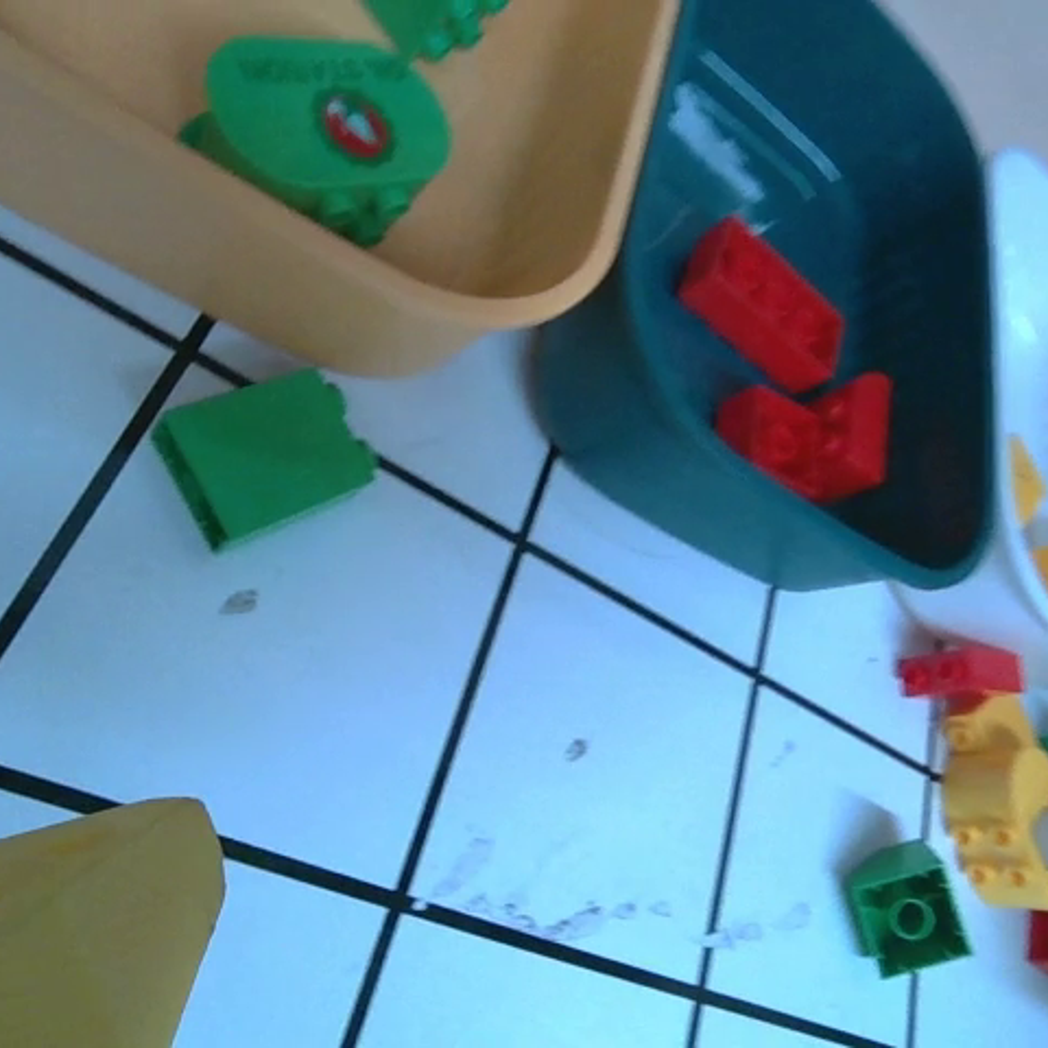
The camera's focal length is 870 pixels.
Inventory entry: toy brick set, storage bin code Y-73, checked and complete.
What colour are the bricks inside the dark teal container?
Red

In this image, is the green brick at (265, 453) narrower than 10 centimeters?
yes

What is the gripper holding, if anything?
Nothing

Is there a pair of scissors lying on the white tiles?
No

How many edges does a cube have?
12 edges

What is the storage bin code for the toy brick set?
Y-73

